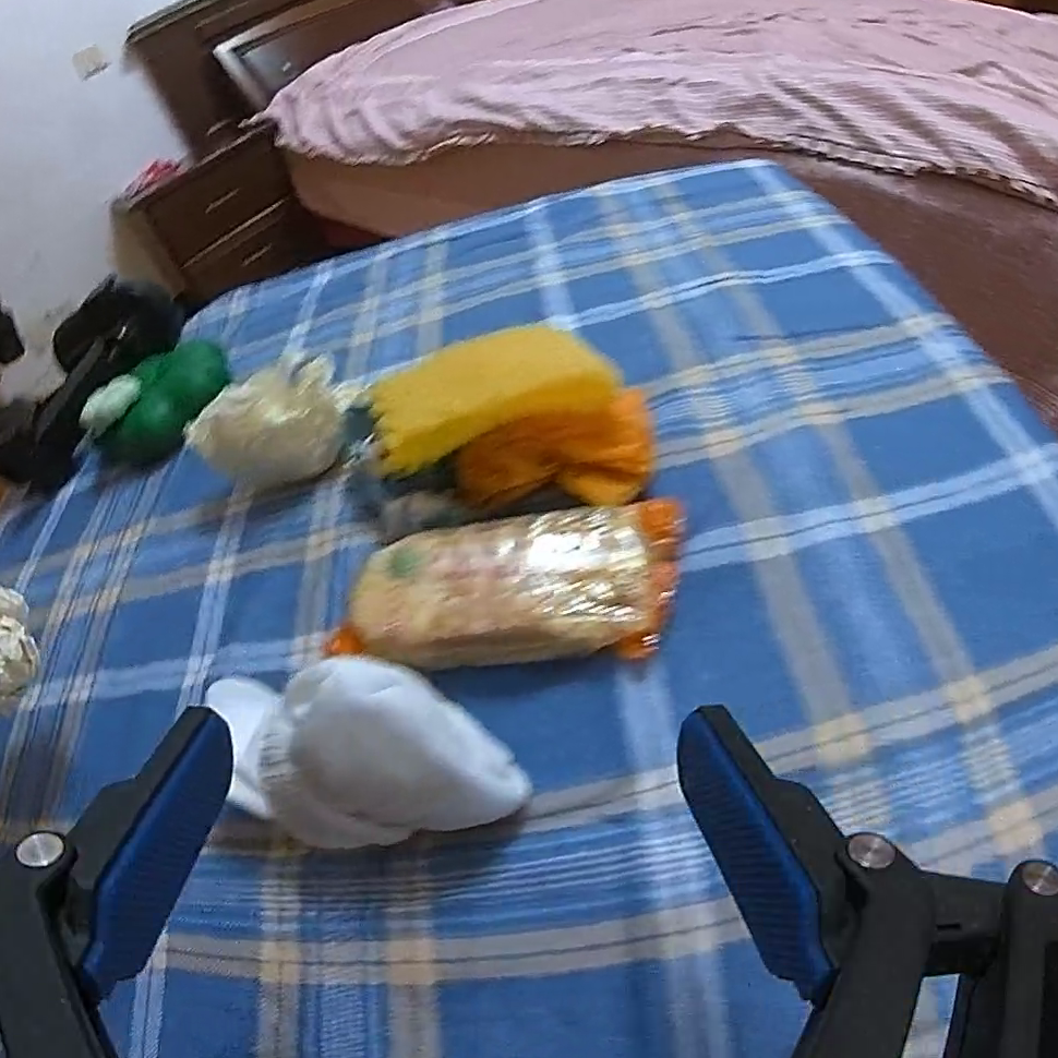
**Question:** Which statement about distance from the camera is true: the white crumpled tissue is nearer or the yellow sponge is nearer?
**Answer:** The white crumpled tissue is nearer

**Question:** A time-of-flight sensor at the camera times light round trips. Which gives the shorter round trip: the white crumpled tissue or the yellow sponge?
**Answer:** The white crumpled tissue

